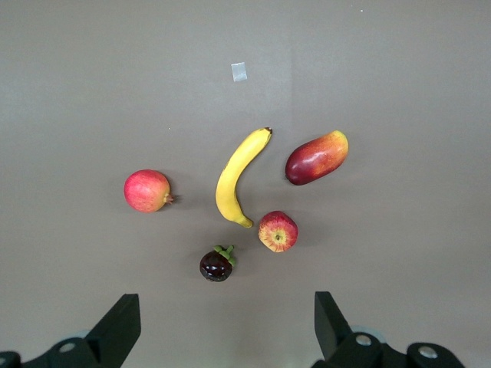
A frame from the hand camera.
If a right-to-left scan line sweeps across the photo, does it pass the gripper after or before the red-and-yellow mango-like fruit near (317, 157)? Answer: after
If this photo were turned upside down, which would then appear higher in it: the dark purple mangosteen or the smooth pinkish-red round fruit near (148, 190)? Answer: the dark purple mangosteen
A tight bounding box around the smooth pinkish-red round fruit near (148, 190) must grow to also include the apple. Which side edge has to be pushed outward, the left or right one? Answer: right
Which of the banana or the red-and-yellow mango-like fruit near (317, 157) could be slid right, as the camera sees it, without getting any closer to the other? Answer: the red-and-yellow mango-like fruit
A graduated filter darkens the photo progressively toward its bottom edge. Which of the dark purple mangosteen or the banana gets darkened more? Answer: the dark purple mangosteen
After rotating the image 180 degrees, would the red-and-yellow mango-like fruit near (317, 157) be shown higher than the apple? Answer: no
